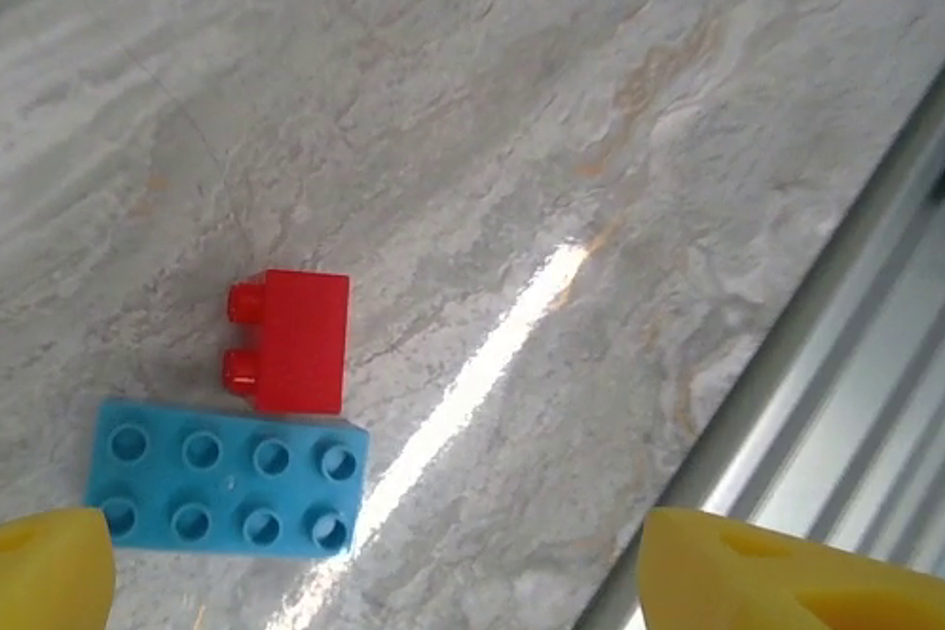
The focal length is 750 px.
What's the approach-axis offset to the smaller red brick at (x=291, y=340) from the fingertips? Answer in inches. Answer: about 2.9 in
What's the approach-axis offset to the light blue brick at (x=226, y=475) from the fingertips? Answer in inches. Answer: about 2.6 in
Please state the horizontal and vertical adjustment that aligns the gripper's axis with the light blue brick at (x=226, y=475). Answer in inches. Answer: 1.3 in left, 1.7 in down
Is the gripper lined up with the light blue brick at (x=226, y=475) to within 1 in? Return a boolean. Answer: false
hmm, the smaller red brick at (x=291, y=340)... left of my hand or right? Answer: left
